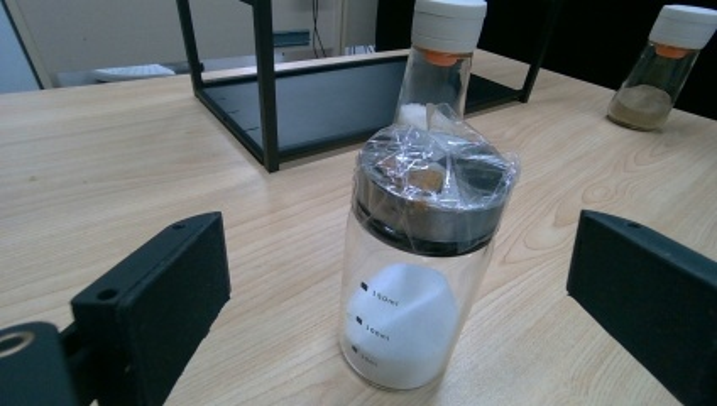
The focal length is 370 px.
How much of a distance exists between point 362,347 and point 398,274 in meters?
0.048

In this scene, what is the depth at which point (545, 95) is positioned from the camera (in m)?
0.551

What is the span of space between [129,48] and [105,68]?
0.387 ft

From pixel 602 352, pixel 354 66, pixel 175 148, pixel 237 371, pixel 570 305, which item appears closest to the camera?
pixel 237 371

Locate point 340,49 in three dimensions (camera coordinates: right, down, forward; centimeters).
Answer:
(-9.0, -77.8, 185.5)

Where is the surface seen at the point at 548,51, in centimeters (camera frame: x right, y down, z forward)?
(45.3, -36.3, 87.0)

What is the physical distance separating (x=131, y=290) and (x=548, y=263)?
0.824 feet

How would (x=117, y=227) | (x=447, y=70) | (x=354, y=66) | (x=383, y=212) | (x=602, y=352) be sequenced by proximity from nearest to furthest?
(x=383, y=212), (x=602, y=352), (x=117, y=227), (x=447, y=70), (x=354, y=66)

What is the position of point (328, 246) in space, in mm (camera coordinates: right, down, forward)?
(-20, 28, 244)

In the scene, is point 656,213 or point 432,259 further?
point 656,213

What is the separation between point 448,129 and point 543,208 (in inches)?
7.64

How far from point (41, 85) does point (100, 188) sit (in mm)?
1422

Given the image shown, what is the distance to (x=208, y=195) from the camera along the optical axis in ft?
0.914

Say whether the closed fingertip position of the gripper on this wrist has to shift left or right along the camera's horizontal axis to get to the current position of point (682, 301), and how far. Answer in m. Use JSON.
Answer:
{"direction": "right", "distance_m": 0.050}

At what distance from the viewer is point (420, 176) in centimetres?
12.0

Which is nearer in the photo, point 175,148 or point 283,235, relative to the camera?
point 283,235

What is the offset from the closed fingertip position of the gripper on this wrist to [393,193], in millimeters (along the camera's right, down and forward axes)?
(1, -11, 3)

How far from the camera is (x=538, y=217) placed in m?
0.290

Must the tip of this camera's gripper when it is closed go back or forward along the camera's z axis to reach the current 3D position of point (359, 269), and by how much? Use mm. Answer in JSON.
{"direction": "forward", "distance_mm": 28}

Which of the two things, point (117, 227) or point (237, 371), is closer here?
point (237, 371)

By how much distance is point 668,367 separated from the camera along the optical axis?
0.070 meters

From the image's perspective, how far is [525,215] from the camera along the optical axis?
0.290 m

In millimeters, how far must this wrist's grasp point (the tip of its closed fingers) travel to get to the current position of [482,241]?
35

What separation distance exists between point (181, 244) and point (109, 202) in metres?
0.237

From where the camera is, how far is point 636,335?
0.253 ft

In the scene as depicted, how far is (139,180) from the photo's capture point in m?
0.287

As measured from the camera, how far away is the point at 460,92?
322 millimetres
